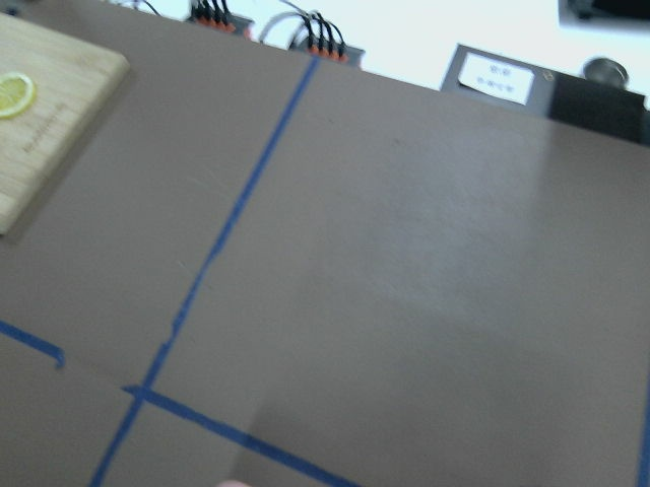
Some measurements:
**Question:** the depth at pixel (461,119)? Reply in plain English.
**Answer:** The depth of pixel (461,119) is 51 centimeters.

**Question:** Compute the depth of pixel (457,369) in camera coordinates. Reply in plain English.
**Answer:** The camera is separated from pixel (457,369) by 41 centimeters.

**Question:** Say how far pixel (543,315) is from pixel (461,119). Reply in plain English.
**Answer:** Pixel (543,315) and pixel (461,119) are 22 centimeters apart.

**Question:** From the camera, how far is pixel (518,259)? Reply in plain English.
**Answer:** The distance from the camera to pixel (518,259) is 44 centimeters.

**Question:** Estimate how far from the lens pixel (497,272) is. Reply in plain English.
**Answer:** Relative to the camera, pixel (497,272) sits at a depth of 44 centimeters.

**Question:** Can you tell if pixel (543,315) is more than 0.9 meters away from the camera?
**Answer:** No

